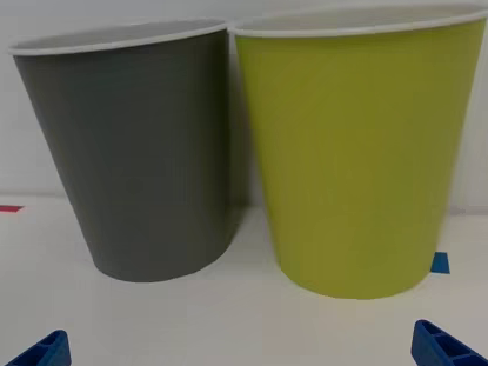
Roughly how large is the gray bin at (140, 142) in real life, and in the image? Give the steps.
Real size ≈ 28.4 cm
Edges: (116, 28), (153, 281)
Size in the image = √((153 − 116)² + (281 − 28)²) = 256 px
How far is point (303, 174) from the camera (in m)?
0.366
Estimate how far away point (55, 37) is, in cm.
48.2
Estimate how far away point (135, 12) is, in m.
0.520
